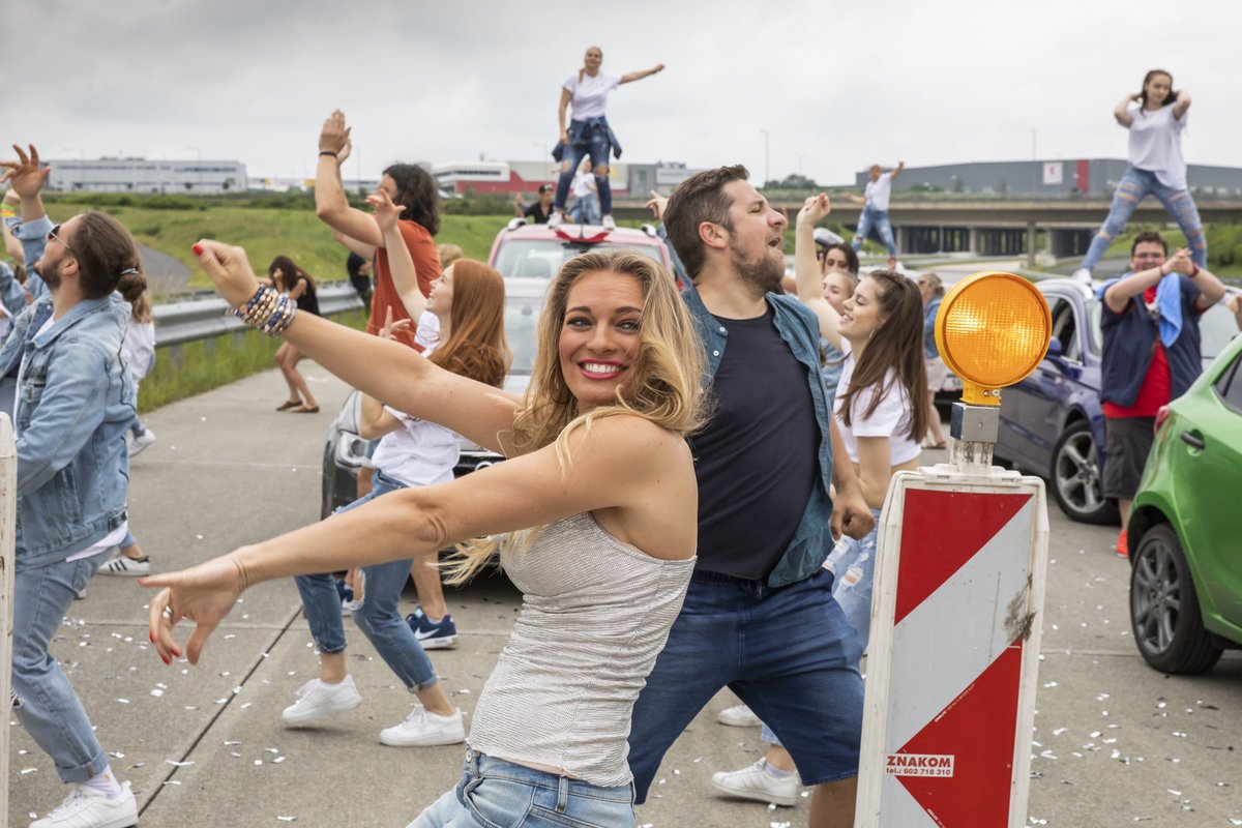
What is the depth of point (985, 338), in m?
3.29
